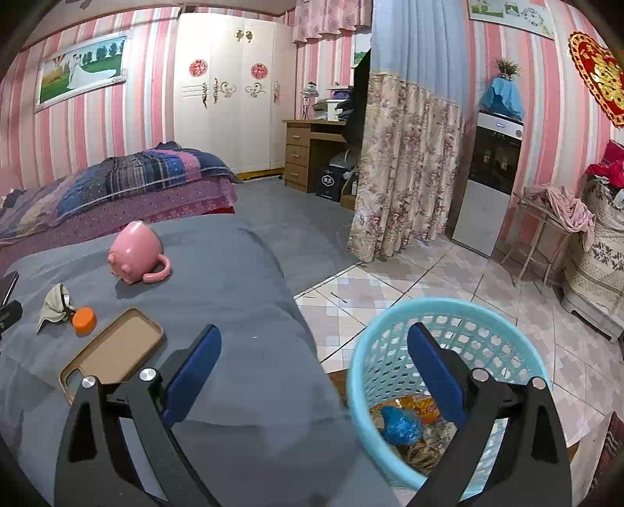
[request] What's the z-distance of the point at (x=261, y=371) from the camera (centimetres)?
[reply] 19.8 centimeters
[request] checking depth order, the basket seen at (x=390, y=351) or the point at (x=297, y=144) nearer the camera?
[reply] the basket seen at (x=390, y=351)
[request] What is the Euclidean distance between the basket seen at (x=390, y=351) and the point at (x=273, y=135) (centimetres)?
[reply] 300.2 centimeters
[request] Estimate the camera's range to the point at (x=273, y=135). (in centimetres)
[reply] 272.8 centimeters
[request] If I'm looking through this camera, how far away is the point at (x=459, y=195) (centimetres)?
[reply] 158.9 centimeters
[request] Estimate depth: the point at (x=239, y=445). (in centimetres)
[reply] 13.4 centimeters
